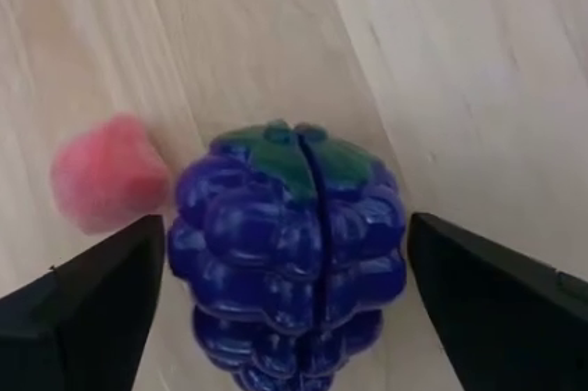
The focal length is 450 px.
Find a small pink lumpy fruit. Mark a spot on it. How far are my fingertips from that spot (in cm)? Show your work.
Where the fingertips would meet: at (284, 232), depth ≈ 10.9 cm
Small pink lumpy fruit: at (107, 169), depth ≈ 11.1 cm
Ahead = object depth - fingertip depth = 11.1 - 10.9 = 0.2 cm
Right of the fingertips ≈ -4.3 cm
Down from the fingertips ≈ -1.5 cm
Straight-line distance = √(ahead² + right² + down²) = √(0.2² + (-4.3)² + (-1.5)²) = 4.6 cm
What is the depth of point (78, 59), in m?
0.139
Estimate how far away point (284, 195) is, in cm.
8.2
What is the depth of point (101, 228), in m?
0.121
